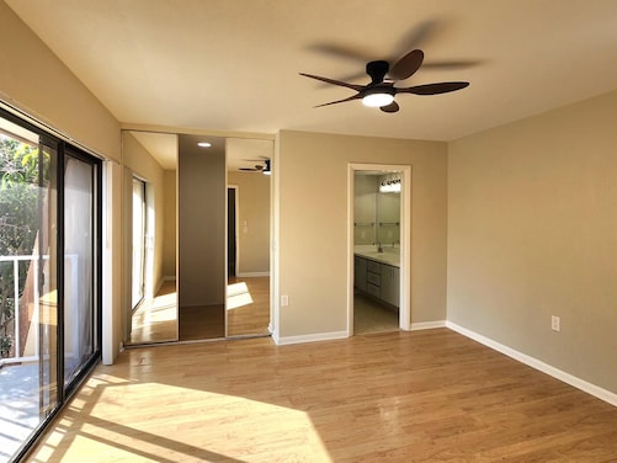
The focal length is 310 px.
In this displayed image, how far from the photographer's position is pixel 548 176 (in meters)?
3.07

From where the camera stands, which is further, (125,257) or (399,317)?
(399,317)

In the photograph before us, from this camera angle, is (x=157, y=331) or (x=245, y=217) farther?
(x=245, y=217)

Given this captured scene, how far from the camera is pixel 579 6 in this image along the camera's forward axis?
159 centimetres

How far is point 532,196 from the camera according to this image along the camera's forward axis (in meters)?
3.21

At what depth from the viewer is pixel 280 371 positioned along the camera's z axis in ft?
9.22

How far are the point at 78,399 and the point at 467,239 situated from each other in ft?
13.7

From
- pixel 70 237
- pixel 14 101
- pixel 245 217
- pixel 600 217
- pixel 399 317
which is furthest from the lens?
pixel 245 217

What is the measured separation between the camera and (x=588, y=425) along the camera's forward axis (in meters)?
2.33

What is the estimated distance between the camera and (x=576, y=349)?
2.87m

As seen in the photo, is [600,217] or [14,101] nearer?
[14,101]

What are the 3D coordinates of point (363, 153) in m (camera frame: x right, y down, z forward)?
(0.62, -0.92, 3.73)

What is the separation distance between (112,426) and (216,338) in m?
1.57

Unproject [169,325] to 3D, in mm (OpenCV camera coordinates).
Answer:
(-1620, 1086, 3409)

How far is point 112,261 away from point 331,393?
2274mm

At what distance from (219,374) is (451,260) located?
3.11 metres

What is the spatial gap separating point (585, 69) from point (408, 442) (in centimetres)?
267

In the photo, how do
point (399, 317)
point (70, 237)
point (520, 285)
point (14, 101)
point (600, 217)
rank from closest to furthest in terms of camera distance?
point (14, 101)
point (70, 237)
point (600, 217)
point (520, 285)
point (399, 317)

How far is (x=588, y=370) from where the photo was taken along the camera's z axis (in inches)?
110

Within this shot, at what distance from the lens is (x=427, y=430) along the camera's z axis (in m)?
2.14

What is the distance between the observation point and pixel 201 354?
3.07 meters

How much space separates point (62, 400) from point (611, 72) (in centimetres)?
443

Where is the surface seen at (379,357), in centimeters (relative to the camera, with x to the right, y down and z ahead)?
(69, 126, 320)
